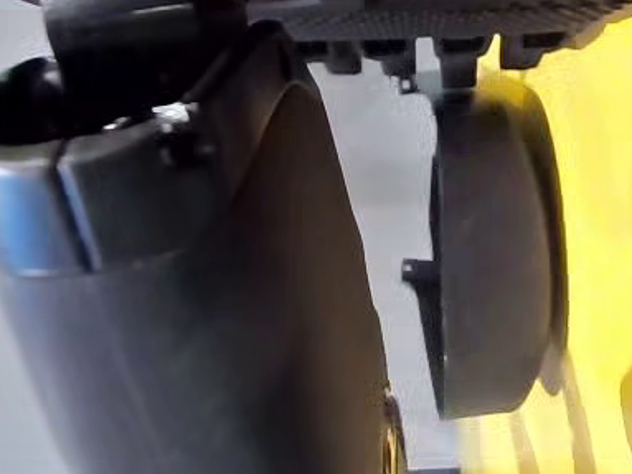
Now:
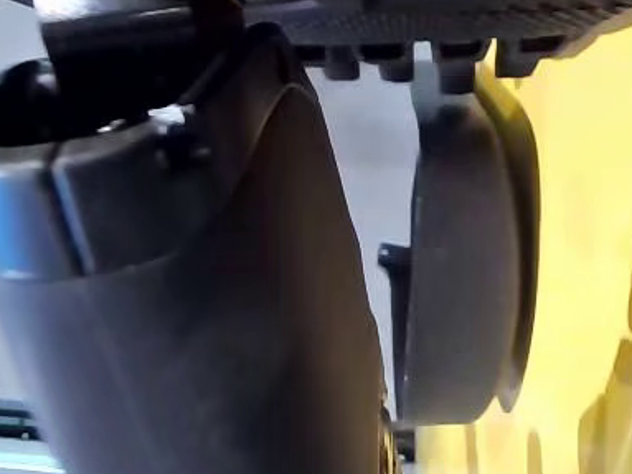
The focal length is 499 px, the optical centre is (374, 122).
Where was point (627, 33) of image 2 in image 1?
out of view
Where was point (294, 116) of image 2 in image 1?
on the gripper
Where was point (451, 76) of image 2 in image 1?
on the gripper
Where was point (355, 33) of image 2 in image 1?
on the gripper
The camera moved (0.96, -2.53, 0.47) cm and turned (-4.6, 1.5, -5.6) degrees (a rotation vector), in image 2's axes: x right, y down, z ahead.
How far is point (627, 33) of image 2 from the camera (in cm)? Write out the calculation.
In image 1: out of view, so can't triangulate
Depth by eye ≈ 11.9 cm
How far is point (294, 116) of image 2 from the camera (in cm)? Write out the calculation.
In image 1: it moves with the camera, so can't triangulate
Depth by eye ≈ 7.6 cm
